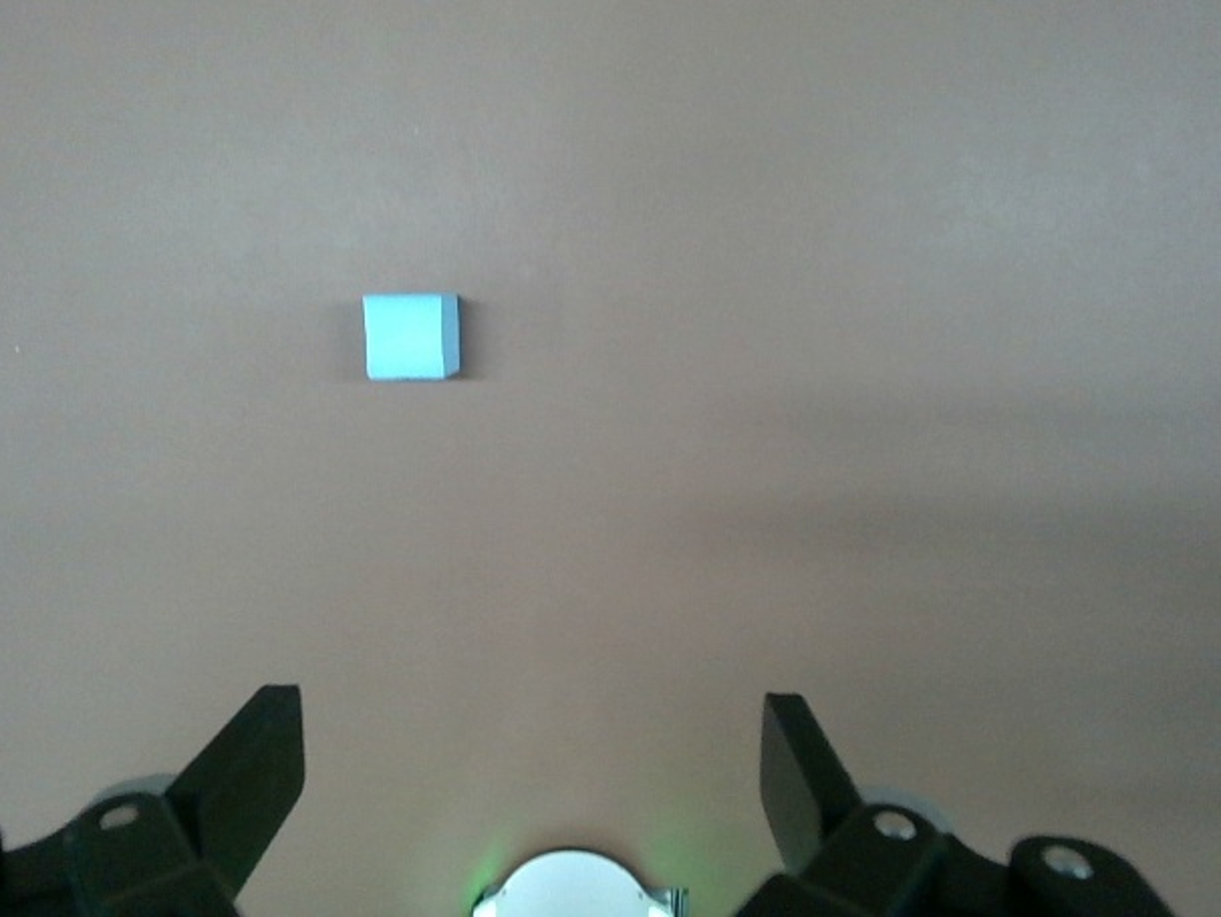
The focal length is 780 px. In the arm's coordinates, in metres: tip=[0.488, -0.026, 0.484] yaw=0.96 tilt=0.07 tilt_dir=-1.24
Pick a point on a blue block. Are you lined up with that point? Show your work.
Blue block: pixel (412, 331)
Spot straight below the gripper: (593, 434)
Offset right in the picture ≈ -0.130 m
Offset up in the picture ≈ 0.087 m
Picture right, in the arm's axes = (cos(yaw), sin(yaw)) = (cos(0.96), sin(0.96)) = (0.574, 0.819)
Picture up, in the arm's axes = (-sin(yaw), cos(yaw)) = (-0.819, 0.574)
Move = offset right × picture right + offset up × picture up = -0.130 × (0.574, 0.819) + 0.087 × (-0.819, 0.574) = (-0.146, -0.057) m
Target = tip + move = (0.488, -0.026) + (-0.146, -0.057) = (0.342, -0.083) m
Distance to move = √((-0.146)² + (-0.057)²) = 0.157 m
Lined up (within 0.02 m)? 0.157 ≥ 0.02, so no
